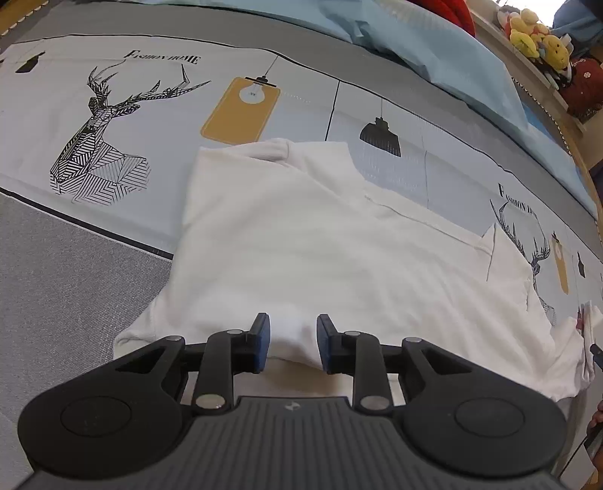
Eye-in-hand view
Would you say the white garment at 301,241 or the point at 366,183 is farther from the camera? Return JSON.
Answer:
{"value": "point at 366,183"}
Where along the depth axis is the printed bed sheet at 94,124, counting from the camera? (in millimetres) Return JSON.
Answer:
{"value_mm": 225}
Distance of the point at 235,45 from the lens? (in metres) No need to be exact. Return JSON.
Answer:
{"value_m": 0.33}
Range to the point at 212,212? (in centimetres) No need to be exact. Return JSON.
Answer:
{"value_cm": 22}
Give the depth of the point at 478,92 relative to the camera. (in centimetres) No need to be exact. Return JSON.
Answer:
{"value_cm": 42}
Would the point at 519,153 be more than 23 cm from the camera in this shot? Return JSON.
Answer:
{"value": true}
